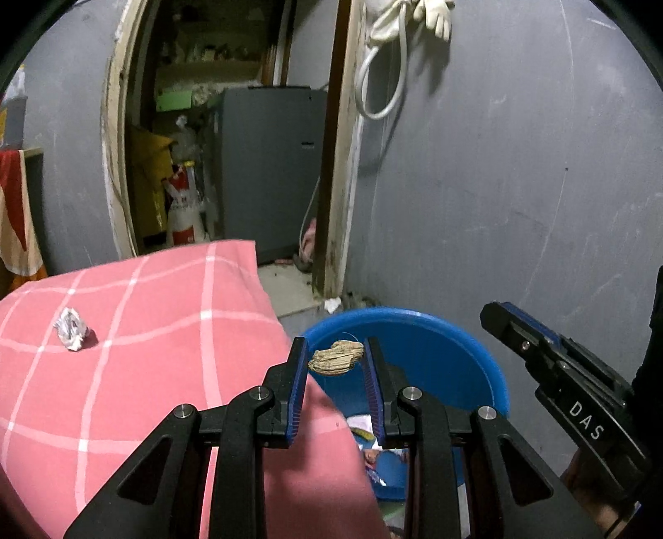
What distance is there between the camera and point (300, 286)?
45.28 inches

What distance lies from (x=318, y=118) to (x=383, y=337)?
41.38 inches

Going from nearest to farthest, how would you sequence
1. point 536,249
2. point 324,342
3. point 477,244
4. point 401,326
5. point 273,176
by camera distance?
point 324,342 → point 401,326 → point 536,249 → point 477,244 → point 273,176

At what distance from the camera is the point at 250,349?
163 millimetres

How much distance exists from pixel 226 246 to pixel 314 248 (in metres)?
0.755

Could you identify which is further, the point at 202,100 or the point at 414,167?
the point at 202,100

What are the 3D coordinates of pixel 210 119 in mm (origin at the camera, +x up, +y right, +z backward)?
(748, -574, -919)

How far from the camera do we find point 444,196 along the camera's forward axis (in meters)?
0.633

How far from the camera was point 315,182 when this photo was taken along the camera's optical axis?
116.0cm

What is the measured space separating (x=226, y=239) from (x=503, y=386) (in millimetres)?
1096

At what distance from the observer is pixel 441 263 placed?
0.700 meters

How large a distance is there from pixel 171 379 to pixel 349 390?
33.9 cm

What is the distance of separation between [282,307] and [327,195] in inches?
18.75

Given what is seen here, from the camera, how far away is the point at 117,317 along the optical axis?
0.181m

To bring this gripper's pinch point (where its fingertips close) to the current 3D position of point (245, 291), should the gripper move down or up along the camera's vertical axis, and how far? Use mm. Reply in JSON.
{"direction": "up", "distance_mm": 23}

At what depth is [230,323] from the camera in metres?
0.180

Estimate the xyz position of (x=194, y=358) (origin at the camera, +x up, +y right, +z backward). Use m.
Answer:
(-0.054, -0.093, -0.147)

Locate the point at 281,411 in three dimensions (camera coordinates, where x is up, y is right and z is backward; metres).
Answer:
(-0.042, -0.016, -0.073)

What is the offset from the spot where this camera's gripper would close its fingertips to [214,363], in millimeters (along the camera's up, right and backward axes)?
(-20, -76, -15)

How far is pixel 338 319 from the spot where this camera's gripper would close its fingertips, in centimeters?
22.2

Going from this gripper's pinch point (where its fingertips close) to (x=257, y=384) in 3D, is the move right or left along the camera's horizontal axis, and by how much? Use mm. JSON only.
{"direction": "left", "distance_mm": 46}

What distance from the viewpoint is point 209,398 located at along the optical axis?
0.125 m

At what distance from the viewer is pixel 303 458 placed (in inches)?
4.41

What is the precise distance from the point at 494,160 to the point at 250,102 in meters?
0.887

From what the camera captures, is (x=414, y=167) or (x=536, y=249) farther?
(x=414, y=167)

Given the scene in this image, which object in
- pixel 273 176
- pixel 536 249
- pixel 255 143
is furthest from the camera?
pixel 273 176

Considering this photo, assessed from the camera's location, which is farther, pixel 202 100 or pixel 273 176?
pixel 202 100
